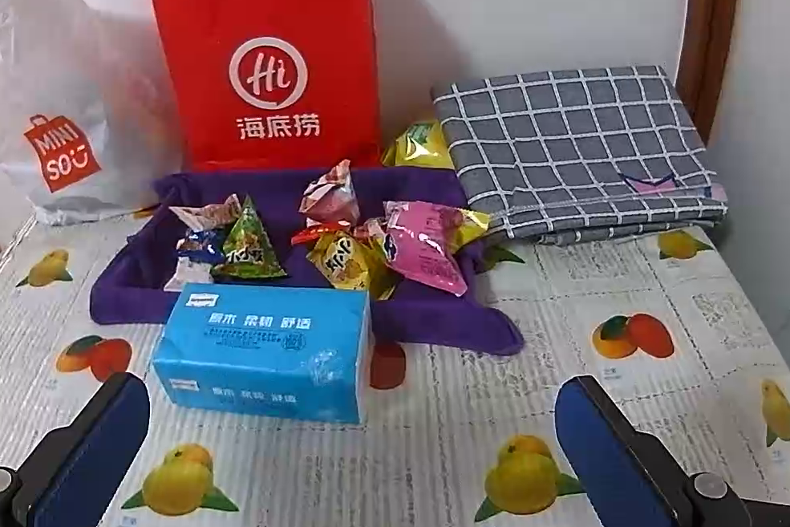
Looking at the red paper bag near (269, 41) and the blue pack near (238, 349), which would be longer if you measured them in real life? -> The red paper bag
Given that the blue pack near (238, 349) won't move, must the grey checked cloth near (577, 153) go left or right to reach it? -> Left
In the picture, would the grey checked cloth near (577, 153) be moved right or left to get to the red paper bag near (269, 41)? -> Left
Okay, so there's the blue pack near (238, 349). Is the grey checked cloth near (577, 153) closer to the camera than that, or farther? -> Farther
